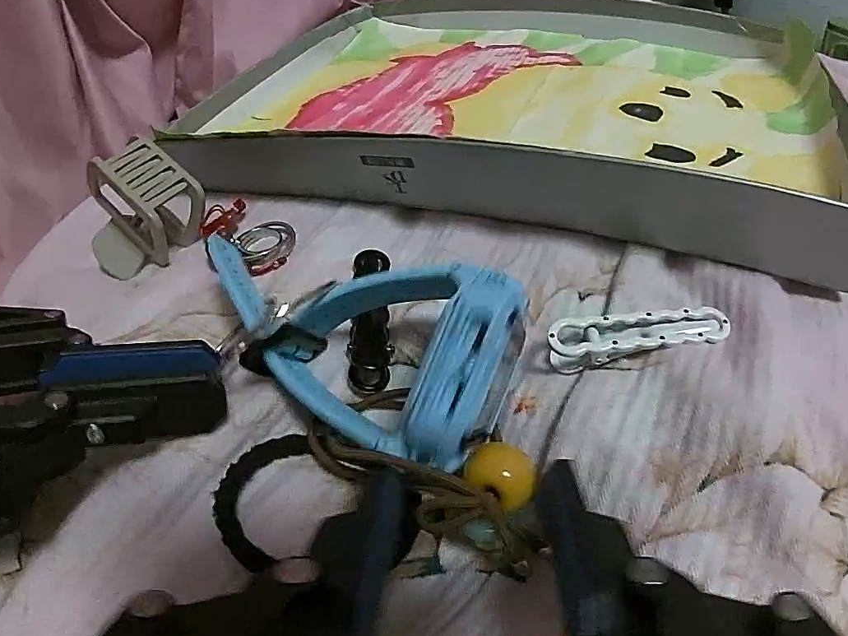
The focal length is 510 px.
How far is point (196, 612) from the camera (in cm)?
6.6
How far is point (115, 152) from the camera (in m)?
0.416
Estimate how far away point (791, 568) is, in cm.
9.0
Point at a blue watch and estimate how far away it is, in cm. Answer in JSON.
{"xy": [472, 353], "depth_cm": 12.2}
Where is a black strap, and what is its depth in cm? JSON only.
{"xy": [253, 461], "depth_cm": 13.1}
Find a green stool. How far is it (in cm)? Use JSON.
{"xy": [842, 30], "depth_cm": 107.6}
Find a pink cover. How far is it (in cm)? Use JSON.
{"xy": [116, 19], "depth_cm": 41.1}
